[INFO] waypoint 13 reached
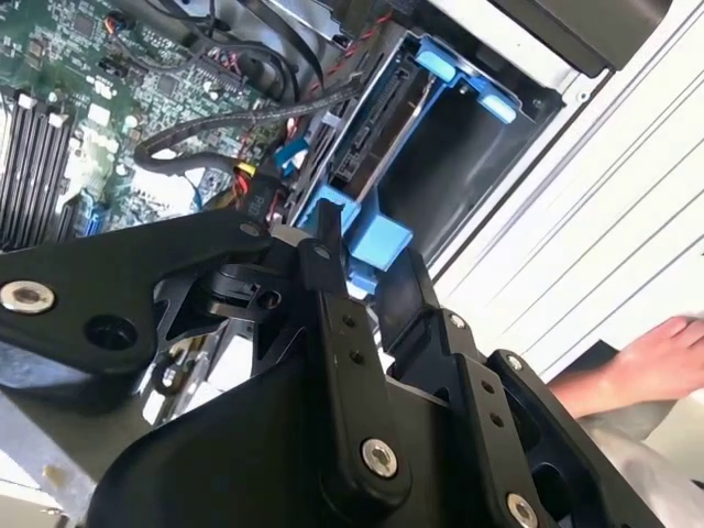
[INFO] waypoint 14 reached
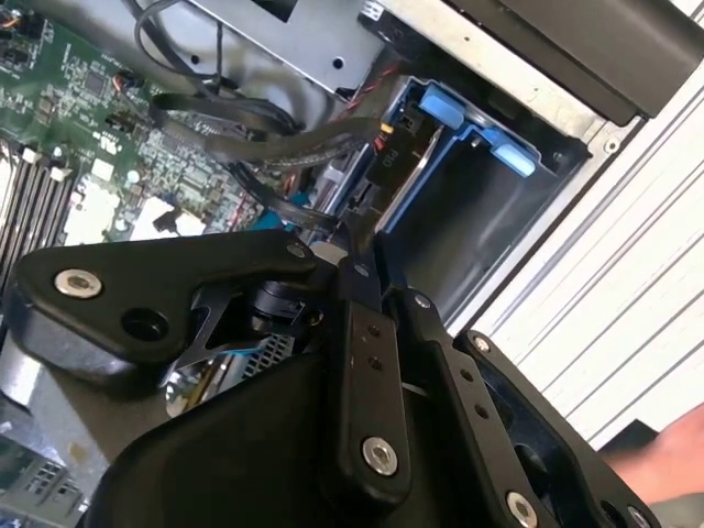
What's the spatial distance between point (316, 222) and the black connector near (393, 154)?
about 39 mm
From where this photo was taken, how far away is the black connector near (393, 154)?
about 167 mm
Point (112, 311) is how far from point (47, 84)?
about 301 mm
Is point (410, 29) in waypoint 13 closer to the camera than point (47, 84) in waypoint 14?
yes
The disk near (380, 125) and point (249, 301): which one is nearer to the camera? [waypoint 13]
point (249, 301)
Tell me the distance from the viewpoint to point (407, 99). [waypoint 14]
about 159 mm
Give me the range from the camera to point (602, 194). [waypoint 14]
about 312 mm
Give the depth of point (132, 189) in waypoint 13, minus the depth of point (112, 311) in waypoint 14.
266 mm
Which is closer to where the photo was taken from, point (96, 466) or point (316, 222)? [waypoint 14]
point (96, 466)
